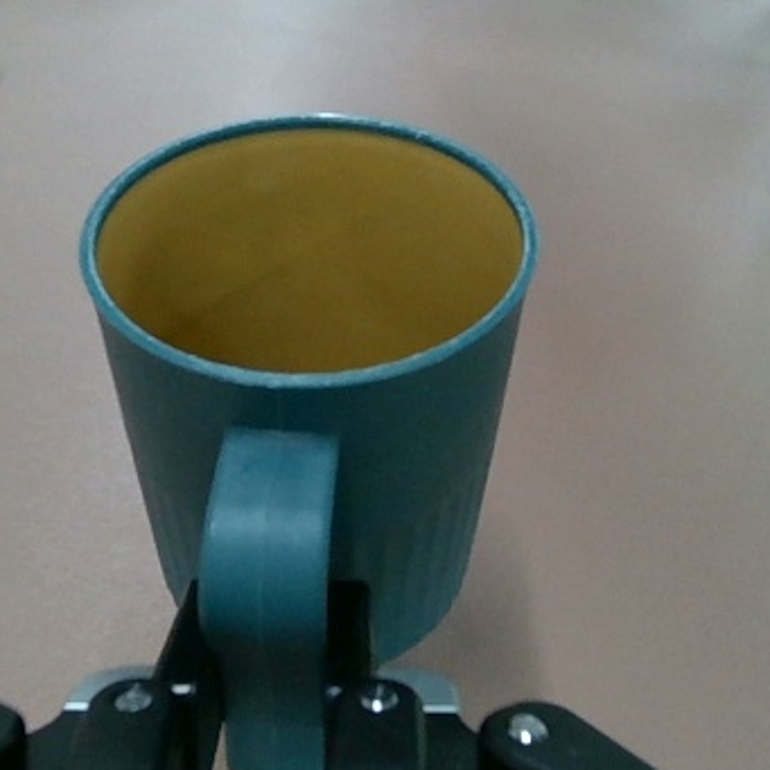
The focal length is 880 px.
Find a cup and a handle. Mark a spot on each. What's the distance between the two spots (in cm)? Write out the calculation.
Cup: pixel (305, 281), depth: about 19.9 cm
Handle: pixel (269, 504), depth: about 12.5 cm
Difference in the image plane: about 3.4 cm
Depth difference = 19.9 - 12.5 = 7.4 cm
Distance = sqrt(difference in the image plane^2 + depth difference^2) = sqrt(3.4^2 + 7.4^2) = 8.1 cm
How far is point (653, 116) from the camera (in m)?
0.685
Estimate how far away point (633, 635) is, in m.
0.243
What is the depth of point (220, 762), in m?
0.196
